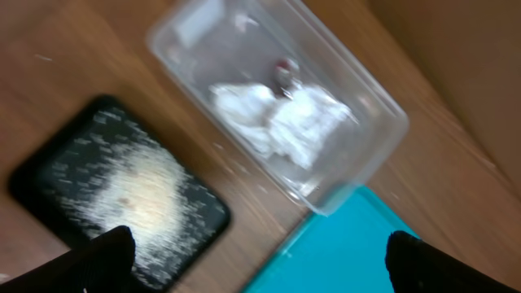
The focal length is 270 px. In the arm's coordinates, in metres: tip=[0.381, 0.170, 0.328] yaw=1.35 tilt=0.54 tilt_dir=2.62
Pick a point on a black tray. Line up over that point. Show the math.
Black tray: at (37, 188)
Where the gripper would land: (224, 180)
Offset right in the picture ~ -0.272 m
Offset up in the picture ~ -0.012 m
Picture right, in the arm's axes = (cos(yaw), sin(yaw)) = (cos(1.35), sin(1.35)) = (0.219, 0.976)
Picture up, in the arm's axes = (-sin(yaw), cos(yaw)) = (-0.976, 0.219)
Move = offset right * picture right + offset up * picture up = -0.272 * (0.219, 0.976) + (-0.012) * (-0.976, 0.219) = (-0.048, -0.268) m
Target = tip + move = (0.381, 0.170) + (-0.048, -0.268) = (0.333, -0.098) m
Distance to move = sqrt((-0.048)**2 + (-0.268)**2) = 0.272 m
Already lined up (within 0.02 m)? 0.272 >= 0.02, so no
